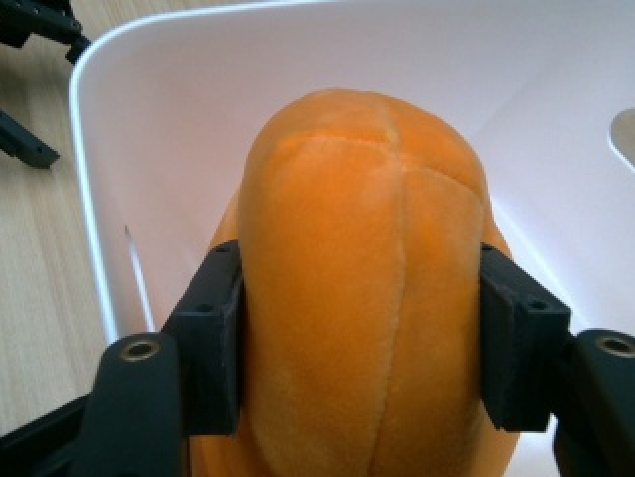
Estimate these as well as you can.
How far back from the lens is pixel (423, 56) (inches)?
roughly 8.1 in
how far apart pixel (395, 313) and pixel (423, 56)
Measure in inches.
roughly 6.7 in
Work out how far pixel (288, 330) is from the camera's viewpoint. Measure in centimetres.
roughly 7.2 cm
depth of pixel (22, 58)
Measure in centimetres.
roughly 32.9 cm
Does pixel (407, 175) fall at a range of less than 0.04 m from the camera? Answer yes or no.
no
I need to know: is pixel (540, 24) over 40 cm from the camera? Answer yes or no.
no
